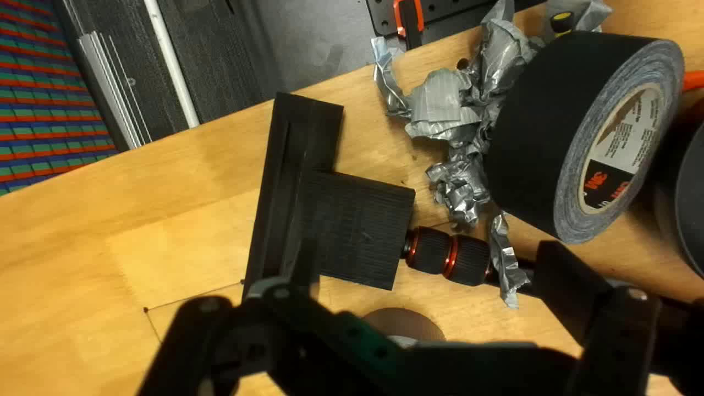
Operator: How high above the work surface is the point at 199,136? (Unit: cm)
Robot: 0.0
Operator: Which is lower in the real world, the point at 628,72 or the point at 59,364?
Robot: point at 59,364
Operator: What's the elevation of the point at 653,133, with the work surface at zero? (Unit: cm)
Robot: 5.7
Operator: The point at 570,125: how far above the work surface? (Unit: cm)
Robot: 12.0
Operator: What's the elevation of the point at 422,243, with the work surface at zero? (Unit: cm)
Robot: 5.0
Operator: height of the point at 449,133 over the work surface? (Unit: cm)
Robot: 6.7
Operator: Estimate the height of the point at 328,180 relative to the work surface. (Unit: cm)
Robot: 4.7
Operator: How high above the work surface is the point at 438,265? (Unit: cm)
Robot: 5.2
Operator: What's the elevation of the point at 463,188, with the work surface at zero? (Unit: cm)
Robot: 5.1
